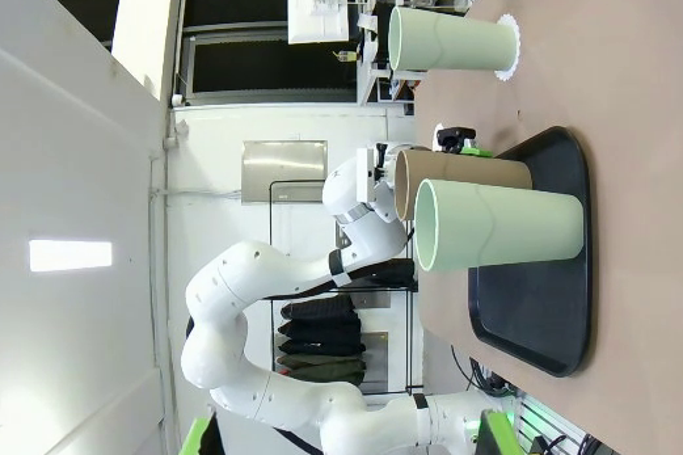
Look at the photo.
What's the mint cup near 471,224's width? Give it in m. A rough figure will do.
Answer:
Roughly 0.07 m
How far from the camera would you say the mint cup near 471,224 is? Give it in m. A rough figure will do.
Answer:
Roughly 0.40 m
